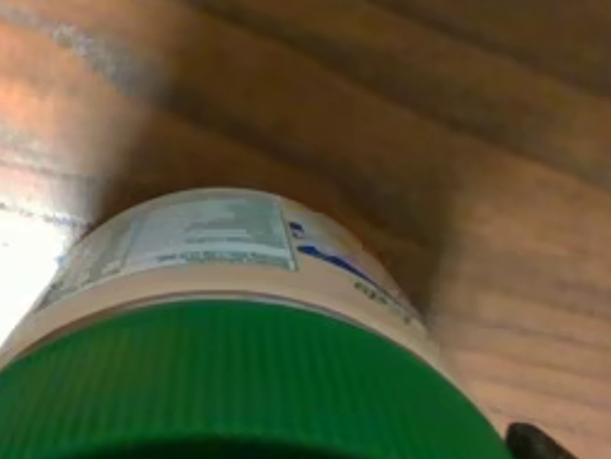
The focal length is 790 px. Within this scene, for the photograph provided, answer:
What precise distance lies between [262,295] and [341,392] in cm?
1.7

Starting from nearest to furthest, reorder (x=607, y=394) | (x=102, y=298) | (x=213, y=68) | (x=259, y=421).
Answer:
1. (x=259, y=421)
2. (x=102, y=298)
3. (x=213, y=68)
4. (x=607, y=394)

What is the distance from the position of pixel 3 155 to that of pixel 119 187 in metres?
0.021

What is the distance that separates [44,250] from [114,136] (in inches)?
0.93

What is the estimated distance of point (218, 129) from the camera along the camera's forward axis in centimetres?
13.2

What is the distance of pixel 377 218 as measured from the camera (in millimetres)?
138

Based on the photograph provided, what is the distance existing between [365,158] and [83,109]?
0.048 metres

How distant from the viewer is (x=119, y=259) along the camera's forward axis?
0.305ft

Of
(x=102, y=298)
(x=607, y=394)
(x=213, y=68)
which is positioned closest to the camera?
(x=102, y=298)

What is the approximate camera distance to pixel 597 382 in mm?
149

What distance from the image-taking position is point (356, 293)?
9.1 cm

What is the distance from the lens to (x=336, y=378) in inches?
2.53

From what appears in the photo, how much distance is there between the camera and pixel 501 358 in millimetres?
146

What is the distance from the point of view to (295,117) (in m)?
0.132

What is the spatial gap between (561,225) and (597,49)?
3.0 centimetres

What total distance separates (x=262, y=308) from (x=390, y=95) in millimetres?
69

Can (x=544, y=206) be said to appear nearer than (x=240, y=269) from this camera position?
No

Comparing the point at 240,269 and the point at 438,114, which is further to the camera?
the point at 438,114

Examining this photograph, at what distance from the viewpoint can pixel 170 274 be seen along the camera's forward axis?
8.2 cm

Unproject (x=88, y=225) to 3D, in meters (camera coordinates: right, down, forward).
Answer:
(-0.038, -0.001, 0.133)

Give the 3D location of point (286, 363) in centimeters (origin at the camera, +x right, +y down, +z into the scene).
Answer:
(-0.2, 1.1, 6.4)

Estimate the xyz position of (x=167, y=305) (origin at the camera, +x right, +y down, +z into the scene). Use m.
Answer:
(-0.013, 0.007, 0.074)

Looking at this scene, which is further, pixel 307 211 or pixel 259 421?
pixel 307 211
